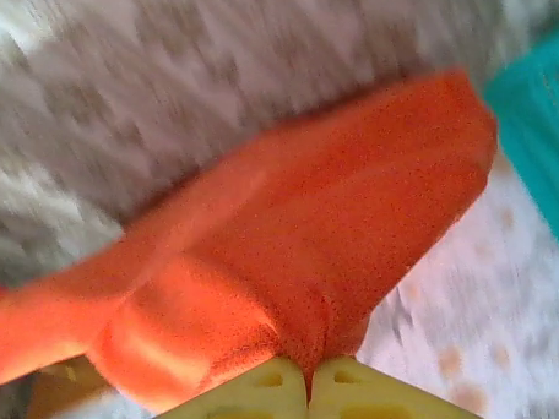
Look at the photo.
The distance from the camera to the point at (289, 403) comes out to 7 cm.
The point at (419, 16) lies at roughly 41 cm from the camera.
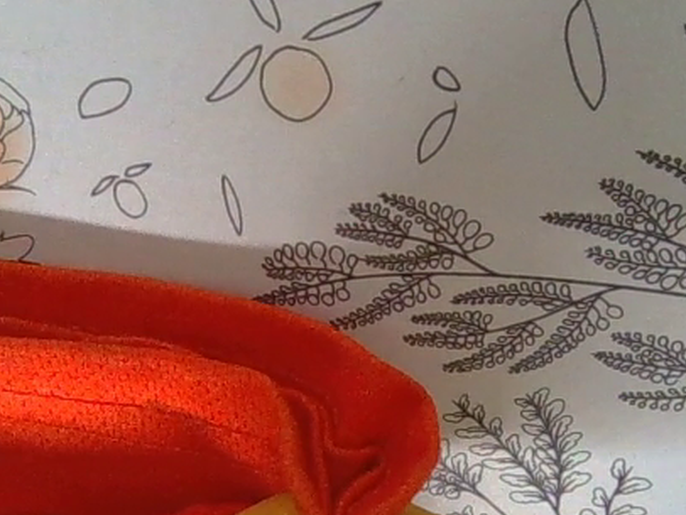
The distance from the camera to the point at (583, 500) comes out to 10 cm.
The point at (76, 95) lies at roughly 9 cm from the camera.
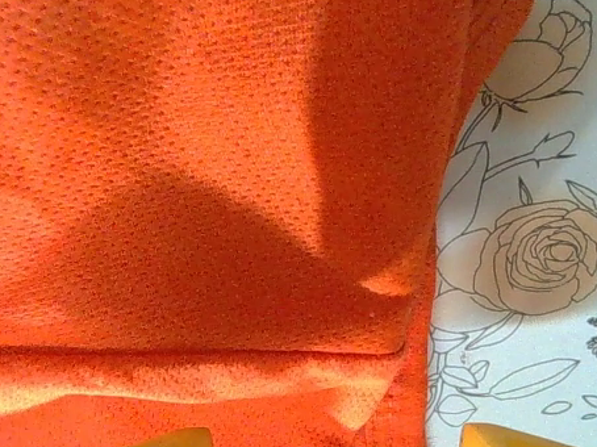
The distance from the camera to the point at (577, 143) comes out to 9 cm.
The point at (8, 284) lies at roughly 9 cm from the camera.
